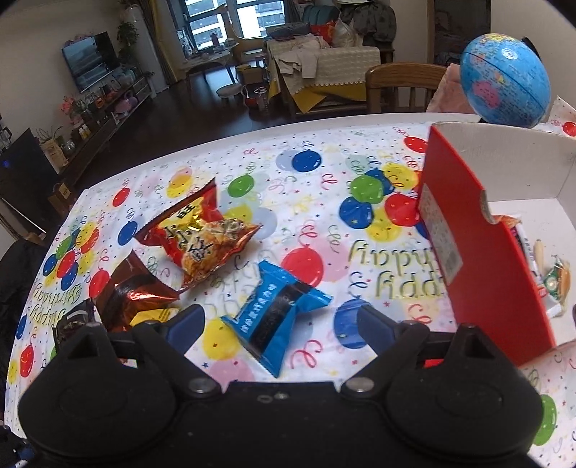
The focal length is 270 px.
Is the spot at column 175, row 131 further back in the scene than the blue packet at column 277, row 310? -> Yes
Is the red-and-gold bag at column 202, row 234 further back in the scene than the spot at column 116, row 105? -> No
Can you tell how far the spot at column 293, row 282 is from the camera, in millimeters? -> Depth: 212 mm.
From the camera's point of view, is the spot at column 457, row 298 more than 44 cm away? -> No
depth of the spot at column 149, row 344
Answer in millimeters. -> I'd say 72 mm.
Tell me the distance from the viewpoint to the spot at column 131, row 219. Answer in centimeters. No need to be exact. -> It's 36 cm away.
